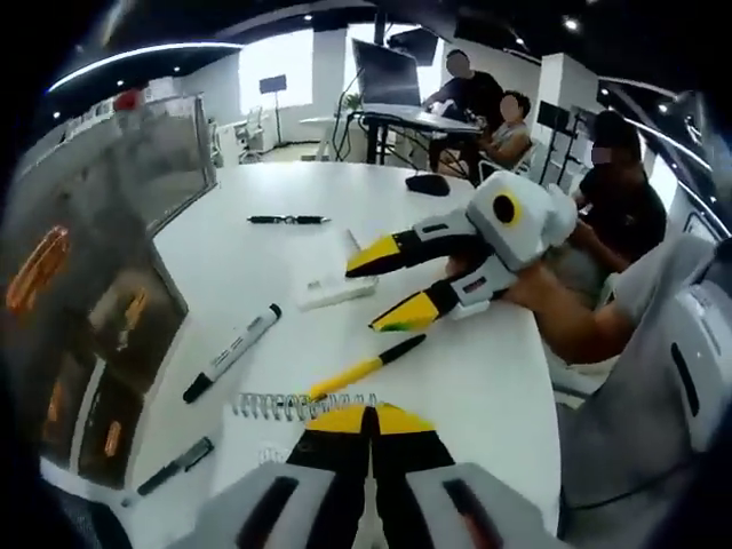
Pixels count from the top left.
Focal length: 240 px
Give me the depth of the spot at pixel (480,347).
approximately 8.8 inches
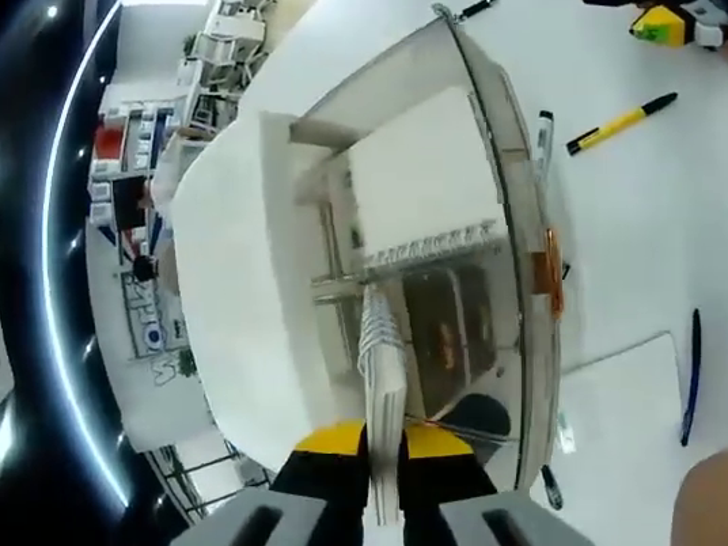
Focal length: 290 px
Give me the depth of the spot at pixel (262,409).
approximately 6.3 inches
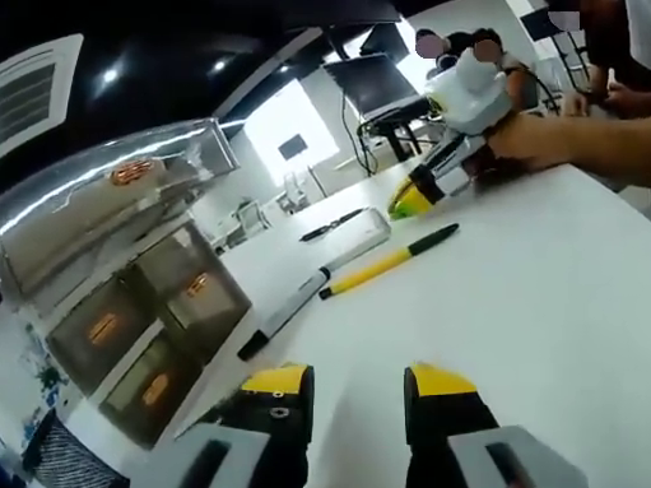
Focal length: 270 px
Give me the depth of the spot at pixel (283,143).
approximately 188.1 inches
